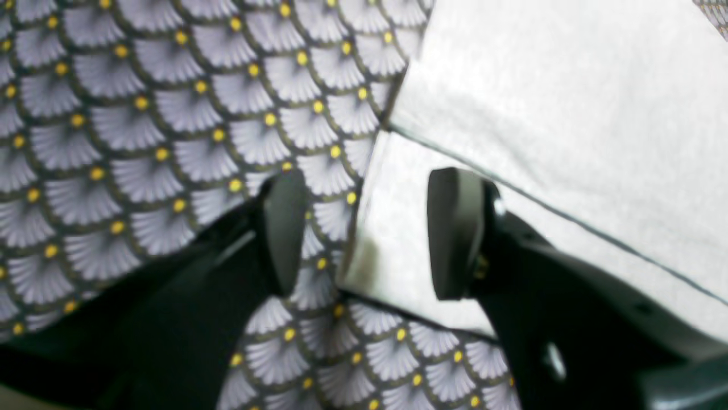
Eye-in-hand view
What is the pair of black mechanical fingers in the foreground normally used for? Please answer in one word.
Gripping
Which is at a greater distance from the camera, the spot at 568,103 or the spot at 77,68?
The more distant is the spot at 568,103.
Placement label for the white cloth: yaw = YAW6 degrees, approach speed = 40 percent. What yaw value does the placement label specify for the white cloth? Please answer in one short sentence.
The specified yaw is YAW6 degrees.
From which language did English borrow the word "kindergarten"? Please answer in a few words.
From the German language
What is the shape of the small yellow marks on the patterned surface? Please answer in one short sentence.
The small yellow marks are round.
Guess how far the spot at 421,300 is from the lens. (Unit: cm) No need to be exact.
The depth is 18 cm.
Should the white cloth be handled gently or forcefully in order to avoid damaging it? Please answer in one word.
Gently
